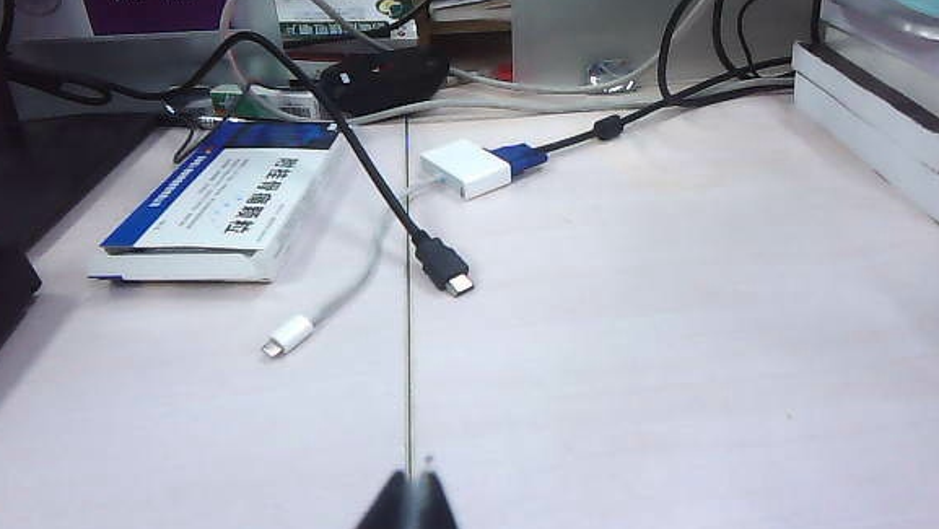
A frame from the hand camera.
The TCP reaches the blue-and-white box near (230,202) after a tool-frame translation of 15 cm to the left, 14 cm down and 34 cm forward.
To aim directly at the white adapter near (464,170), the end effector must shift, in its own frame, down.
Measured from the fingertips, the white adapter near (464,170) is 42 cm away.
